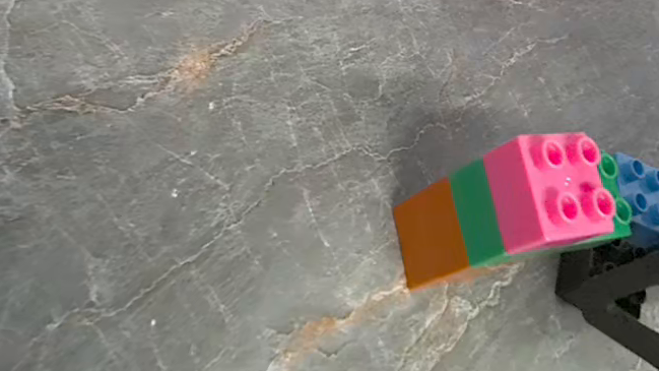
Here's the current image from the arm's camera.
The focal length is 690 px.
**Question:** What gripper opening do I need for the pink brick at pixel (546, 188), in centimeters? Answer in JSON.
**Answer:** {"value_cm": 3.7}

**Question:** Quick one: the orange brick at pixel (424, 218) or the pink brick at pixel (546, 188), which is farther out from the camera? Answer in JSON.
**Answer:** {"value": "orange brick"}

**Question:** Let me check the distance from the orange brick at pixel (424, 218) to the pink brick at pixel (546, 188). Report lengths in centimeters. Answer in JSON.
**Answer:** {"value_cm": 5.7}

